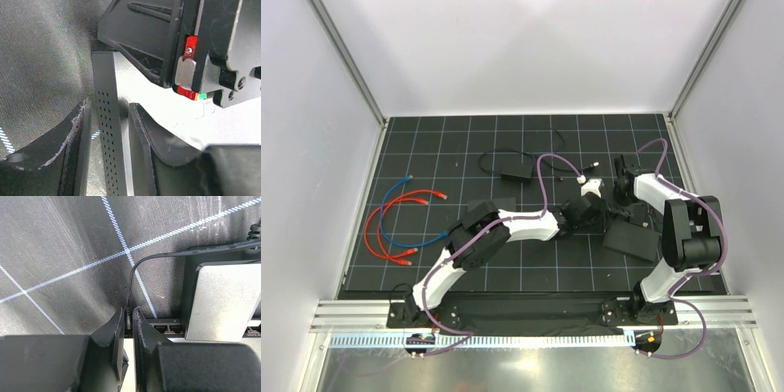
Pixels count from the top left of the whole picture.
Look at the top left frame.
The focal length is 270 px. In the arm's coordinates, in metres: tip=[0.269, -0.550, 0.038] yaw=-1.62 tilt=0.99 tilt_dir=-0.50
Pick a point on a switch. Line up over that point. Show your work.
Switch: at (110, 164)
Spot straight below the gripper: (109, 109)
Gap right in the image ≈ 0.009 m
Gap up in the image ≈ -0.037 m
Image right, in the arm's axes = (cos(yaw), sin(yaw)) = (cos(-1.62), sin(-1.62)) = (-0.049, -0.999)
Image up, in the arm's axes = (-sin(yaw), cos(yaw)) = (0.999, -0.049)
Move = gap right * image right + gap up * image up = 0.009 * (-0.049, -0.999) + (-0.037) * (0.999, -0.049) = (-0.037, -0.007) m
Goal = tip + move = (0.269, -0.550) + (-0.037, -0.007) = (0.232, -0.557) m
Distance to move = sqrt((-0.037)^2 + (-0.007)^2) = 0.038 m
Lined up to begin with (within 0.02 m)? 0.038 >= 0.02, so no
